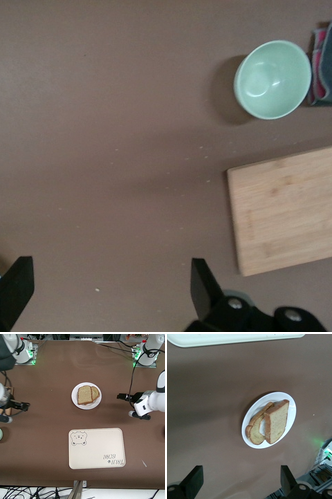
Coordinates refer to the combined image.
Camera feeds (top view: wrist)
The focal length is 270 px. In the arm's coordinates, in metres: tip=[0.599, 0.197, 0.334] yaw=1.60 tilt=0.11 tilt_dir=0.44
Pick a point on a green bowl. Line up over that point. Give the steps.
Green bowl: at (273, 79)
Where the gripper would land: (116, 159)
Gap right in the image ~ 0.275 m
Gap up in the image ~ 0.139 m
Image right, in the arm's axes = (cos(yaw), sin(yaw)) = (cos(1.60), sin(1.60)) = (-0.029, 1.000)
Image up, in the arm's axes = (-sin(yaw), cos(yaw)) = (-1.000, -0.029)
Move = gap right * image right + gap up * image up = 0.275 * (-0.029, 1.000) + 0.139 * (-1.000, -0.029) = (-0.147, 0.271) m
Goal = tip + move = (0.599, 0.197) + (-0.147, 0.271) = (0.452, 0.468) m
Distance to move = sqrt((-0.147)**2 + 0.271**2) = 0.308 m
Lined up to begin with (within 0.02 m)? 0.308 >= 0.02, so no
